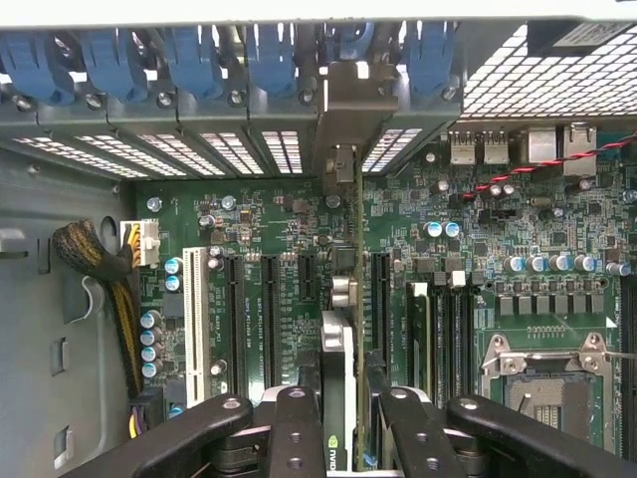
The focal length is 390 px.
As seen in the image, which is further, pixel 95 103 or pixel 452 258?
pixel 452 258

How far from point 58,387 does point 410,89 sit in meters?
0.177

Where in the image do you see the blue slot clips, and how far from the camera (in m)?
(268, 60), 0.098 m

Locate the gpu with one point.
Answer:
(338, 368)

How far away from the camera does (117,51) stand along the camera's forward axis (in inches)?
3.82

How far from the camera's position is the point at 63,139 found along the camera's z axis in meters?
0.127

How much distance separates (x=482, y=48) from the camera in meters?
0.112

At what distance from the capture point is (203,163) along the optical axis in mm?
177

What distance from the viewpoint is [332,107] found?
11.0cm

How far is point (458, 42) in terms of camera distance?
0.106 m

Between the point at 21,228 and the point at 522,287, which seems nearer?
the point at 21,228

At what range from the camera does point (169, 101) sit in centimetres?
11.1

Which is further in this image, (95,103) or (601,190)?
(601,190)

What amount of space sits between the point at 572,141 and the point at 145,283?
0.237 m

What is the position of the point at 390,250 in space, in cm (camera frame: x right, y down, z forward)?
(4.1, 0.4, 22.1)

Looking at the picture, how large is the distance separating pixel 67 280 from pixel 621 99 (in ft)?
0.816

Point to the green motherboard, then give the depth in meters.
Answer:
(290, 219), 0.221 meters

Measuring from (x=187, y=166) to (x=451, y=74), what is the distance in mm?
122

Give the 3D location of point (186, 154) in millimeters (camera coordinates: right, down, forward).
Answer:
(-53, -36, 157)

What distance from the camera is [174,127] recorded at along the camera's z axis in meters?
0.118
